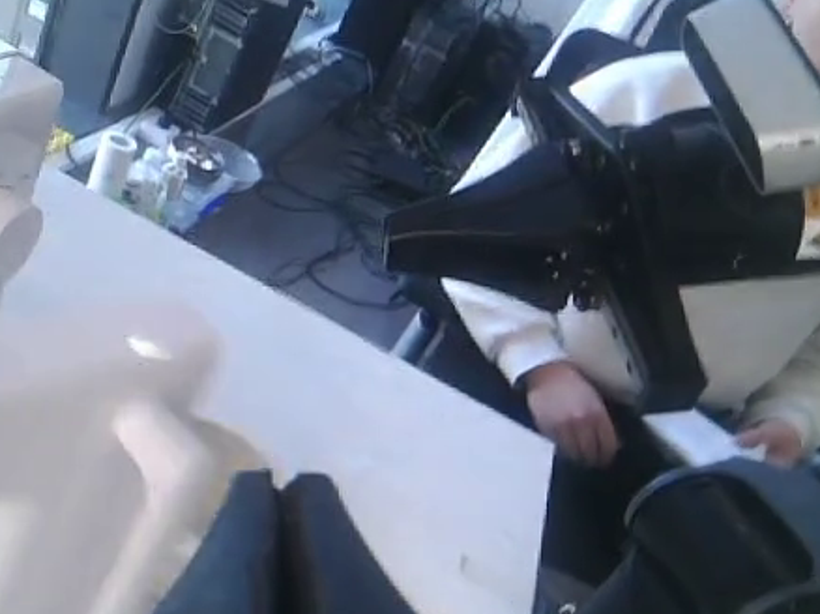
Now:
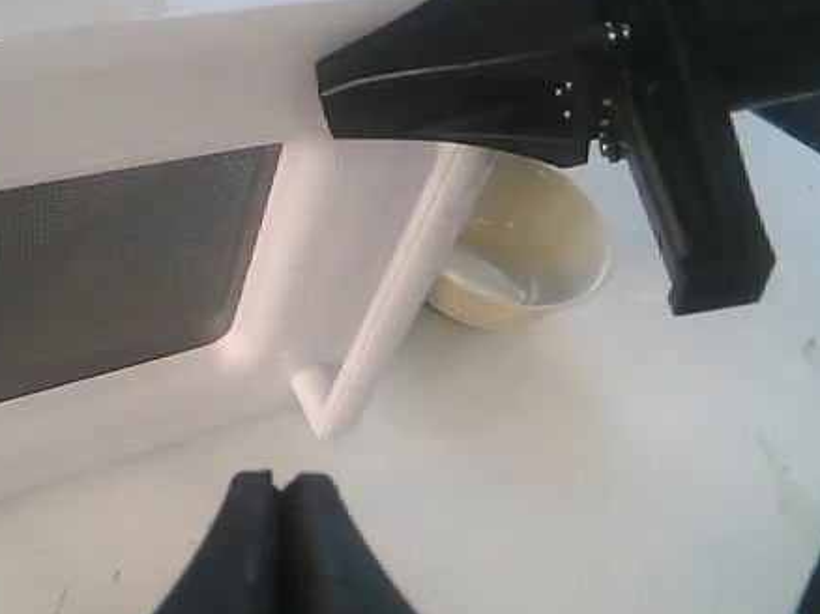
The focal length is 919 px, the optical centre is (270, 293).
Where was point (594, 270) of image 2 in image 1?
hidden
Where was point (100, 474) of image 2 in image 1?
out of view
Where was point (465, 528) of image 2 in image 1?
out of view
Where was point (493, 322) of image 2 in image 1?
hidden
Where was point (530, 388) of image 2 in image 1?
out of view
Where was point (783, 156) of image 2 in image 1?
[410, 389]
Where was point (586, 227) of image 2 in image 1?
hidden
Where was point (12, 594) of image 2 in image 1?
out of view
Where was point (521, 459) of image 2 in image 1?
out of view
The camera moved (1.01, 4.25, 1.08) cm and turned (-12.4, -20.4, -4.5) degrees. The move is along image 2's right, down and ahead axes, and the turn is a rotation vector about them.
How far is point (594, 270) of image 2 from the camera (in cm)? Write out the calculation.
In image 1: hidden, so can't triangulate
Estimated depth ~ 52.8 cm
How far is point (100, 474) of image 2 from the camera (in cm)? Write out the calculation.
In image 1: out of view, so can't triangulate
Estimated depth ~ 44.3 cm
